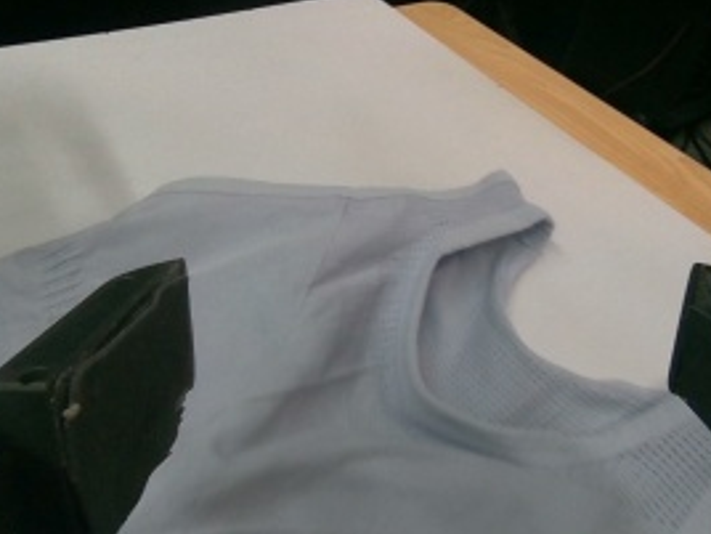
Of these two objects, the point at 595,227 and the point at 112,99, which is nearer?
the point at 595,227

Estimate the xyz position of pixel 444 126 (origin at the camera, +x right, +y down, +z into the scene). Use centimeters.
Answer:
(6.4, -10.1, 41.0)

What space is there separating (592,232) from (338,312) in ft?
0.60

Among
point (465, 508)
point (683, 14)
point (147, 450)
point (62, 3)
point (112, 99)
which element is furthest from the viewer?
point (683, 14)

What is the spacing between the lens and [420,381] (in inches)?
9.17

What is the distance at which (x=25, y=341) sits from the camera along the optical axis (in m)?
0.23

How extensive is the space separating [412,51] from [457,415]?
0.36 meters

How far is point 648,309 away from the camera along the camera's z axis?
300mm

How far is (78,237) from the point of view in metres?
0.25

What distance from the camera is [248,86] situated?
0.43 m

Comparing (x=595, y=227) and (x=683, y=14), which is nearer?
(x=595, y=227)

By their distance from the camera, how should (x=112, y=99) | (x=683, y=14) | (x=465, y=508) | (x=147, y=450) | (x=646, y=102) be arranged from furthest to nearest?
(x=646, y=102)
(x=683, y=14)
(x=112, y=99)
(x=465, y=508)
(x=147, y=450)

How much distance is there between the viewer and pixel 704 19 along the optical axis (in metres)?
1.25

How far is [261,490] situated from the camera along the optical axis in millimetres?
193

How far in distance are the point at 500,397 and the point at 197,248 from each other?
5.77 inches

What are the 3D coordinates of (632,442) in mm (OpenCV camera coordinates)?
(112, 71, 228)

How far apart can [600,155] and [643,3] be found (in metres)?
1.13

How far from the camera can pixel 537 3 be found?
145.7cm

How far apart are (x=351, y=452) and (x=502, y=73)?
40.8 cm

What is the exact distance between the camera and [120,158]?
1.171 ft

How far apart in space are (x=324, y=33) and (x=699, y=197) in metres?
0.33

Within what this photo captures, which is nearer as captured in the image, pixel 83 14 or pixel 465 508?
pixel 465 508

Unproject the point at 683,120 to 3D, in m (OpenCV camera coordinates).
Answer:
(0.912, -0.406, 1.563)
